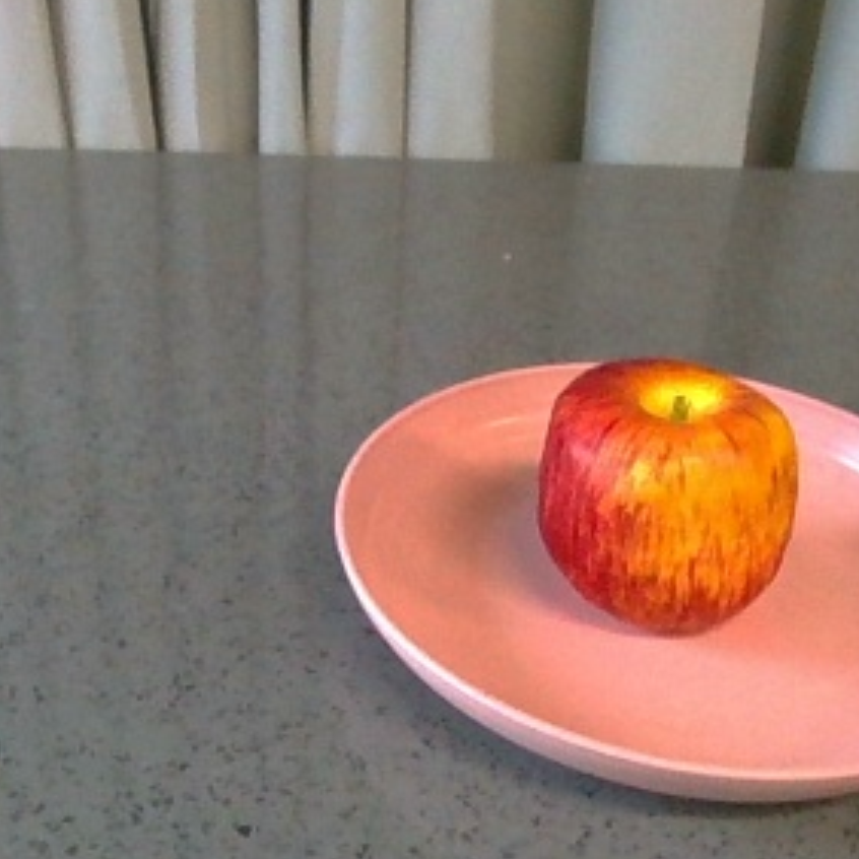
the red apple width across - 67 millimetres
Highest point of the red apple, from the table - 69 millimetres
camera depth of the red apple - 306 millimetres
